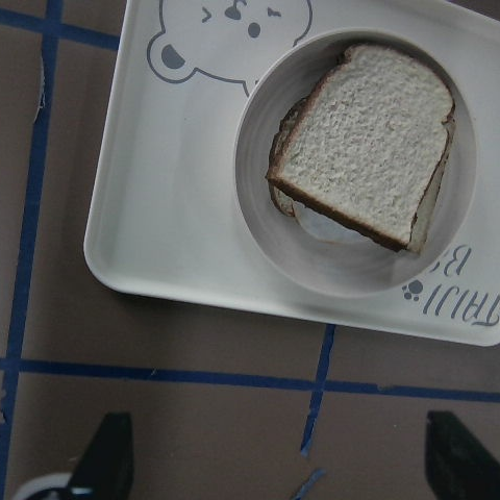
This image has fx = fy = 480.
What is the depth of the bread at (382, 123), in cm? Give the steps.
True span ~ 12.6 cm
Edges: (336, 219), (415, 58)
Span in the image = sqrt((415 - 336)**2 + (219 - 58)**2) = 179 px
Distance from the camera = focal length * true span / span in the image = 480 * 12.6 / 179 = 33.8 cm
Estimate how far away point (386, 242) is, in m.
0.353
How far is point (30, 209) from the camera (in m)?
0.349
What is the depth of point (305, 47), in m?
0.336
